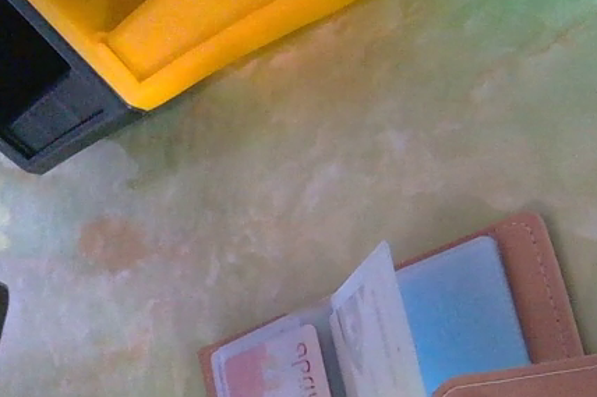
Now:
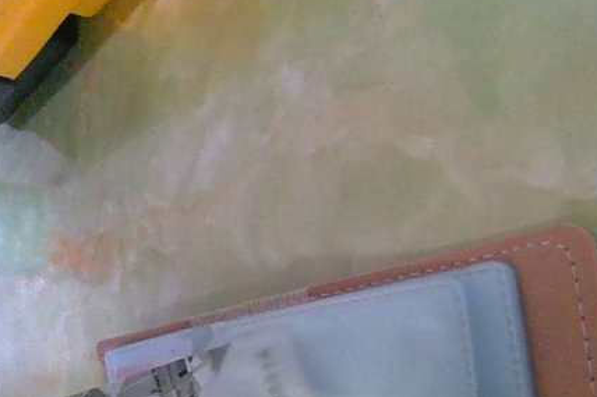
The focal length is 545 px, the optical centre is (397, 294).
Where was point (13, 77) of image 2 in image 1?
[148, 109]
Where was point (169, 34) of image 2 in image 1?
[283, 86]
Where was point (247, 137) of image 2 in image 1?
[354, 176]
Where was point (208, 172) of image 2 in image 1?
[315, 198]
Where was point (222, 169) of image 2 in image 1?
[328, 198]
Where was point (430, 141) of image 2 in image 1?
[508, 198]
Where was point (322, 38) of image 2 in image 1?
[426, 114]
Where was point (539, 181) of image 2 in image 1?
[585, 234]
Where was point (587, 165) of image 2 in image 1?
out of view
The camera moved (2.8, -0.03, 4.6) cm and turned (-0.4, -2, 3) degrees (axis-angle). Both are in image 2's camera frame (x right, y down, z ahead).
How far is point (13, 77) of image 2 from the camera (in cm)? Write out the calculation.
Match in image 1: (148, 109)
Lens distortion: small
Corrected for the turn = (148, 109) rotated by (0.4, 2, -3) degrees = (161, 120)
Shift in x = 161 - 13 = 148 px
Pixels from centre = 161 - 397 = -236 px
Depth = (focal length · move right - pixels from centre · move ahead) / shift = (545 · 2.8 - (-236) · 4.6) / 148 = (1526 - (-1085.6)) / 148 = 2611.6 / 148 = 17.6 cm
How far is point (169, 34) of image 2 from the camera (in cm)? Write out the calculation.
Match in image 1: (283, 86)
Lens distortion: small
Corrected for the turn = (283, 86) rotated by (0.4, 2, -3) degrees = (292, 89)
Shift in x = 292 - 169 = 123 px
Pixels from centre = 292 - 397 = -105 px
Depth = (focal length · move right - pixels from centre · move ahead) / shift = (545 · 2.8 - (-105) · 4.6) / 123 = (1526 - (-483)) / 123 = 2009 / 123 = 16.3 cm
